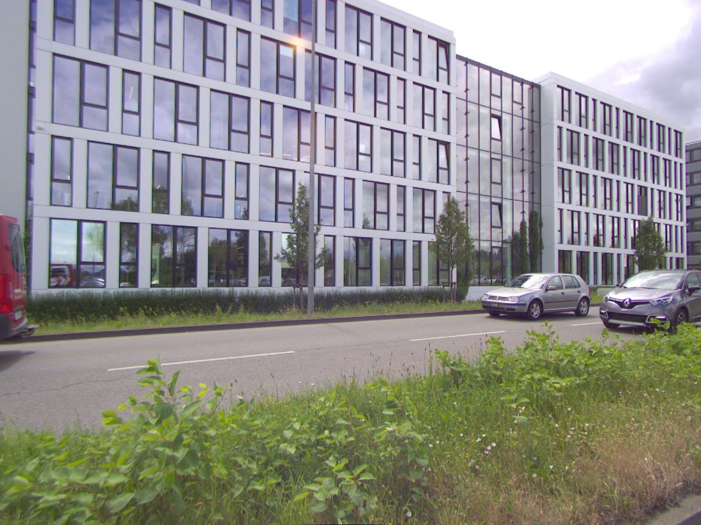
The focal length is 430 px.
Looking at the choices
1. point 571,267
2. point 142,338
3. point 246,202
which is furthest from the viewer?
point 571,267

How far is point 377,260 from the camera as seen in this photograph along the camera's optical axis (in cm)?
2780

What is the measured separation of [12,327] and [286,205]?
14.7 m

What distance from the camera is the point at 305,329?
1034 cm

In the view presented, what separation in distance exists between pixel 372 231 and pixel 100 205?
15098 millimetres

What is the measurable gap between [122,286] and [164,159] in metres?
6.30

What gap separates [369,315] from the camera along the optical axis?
1299 centimetres

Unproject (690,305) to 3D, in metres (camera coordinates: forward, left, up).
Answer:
(10.95, -8.64, -1.06)

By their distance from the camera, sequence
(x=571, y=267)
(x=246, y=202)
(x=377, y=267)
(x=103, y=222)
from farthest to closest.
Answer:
1. (x=571, y=267)
2. (x=377, y=267)
3. (x=246, y=202)
4. (x=103, y=222)

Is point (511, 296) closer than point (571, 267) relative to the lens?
Yes

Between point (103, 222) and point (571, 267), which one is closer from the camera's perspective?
point (103, 222)

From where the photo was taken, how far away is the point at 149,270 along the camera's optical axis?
21.0 m

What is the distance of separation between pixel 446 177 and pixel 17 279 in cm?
2820

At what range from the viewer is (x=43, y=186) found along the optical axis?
61.6ft

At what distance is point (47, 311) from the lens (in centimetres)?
685

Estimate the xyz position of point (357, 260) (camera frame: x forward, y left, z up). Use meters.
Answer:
(32.51, -0.54, 0.17)

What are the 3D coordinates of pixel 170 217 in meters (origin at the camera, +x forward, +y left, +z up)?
(21.39, 8.94, 2.16)

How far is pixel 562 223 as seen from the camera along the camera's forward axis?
38.3 meters

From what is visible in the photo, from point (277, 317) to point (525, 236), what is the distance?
1222 inches

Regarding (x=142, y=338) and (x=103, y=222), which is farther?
(x=103, y=222)

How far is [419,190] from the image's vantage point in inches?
1194

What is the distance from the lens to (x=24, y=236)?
6.78m

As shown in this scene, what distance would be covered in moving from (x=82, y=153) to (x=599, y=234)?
42724 millimetres
